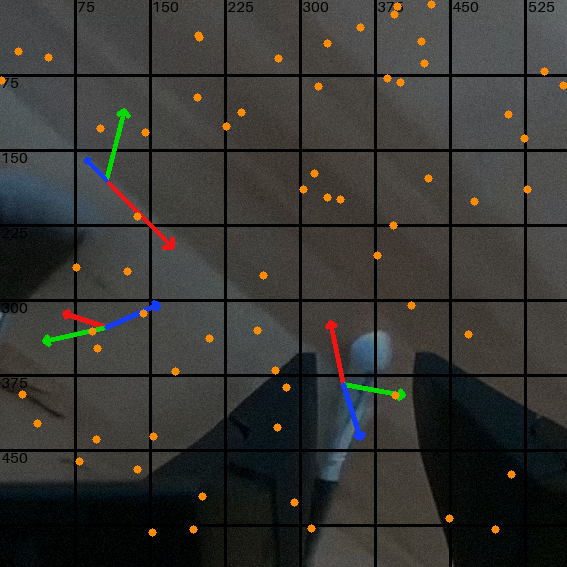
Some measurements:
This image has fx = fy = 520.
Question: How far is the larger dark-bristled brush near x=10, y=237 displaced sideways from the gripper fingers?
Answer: left: 75 millimetres

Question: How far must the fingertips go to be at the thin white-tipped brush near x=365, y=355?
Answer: 16 millimetres

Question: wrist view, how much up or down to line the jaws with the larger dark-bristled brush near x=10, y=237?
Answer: up: 28 millimetres

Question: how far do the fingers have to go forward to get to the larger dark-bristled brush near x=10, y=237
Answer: 6 millimetres

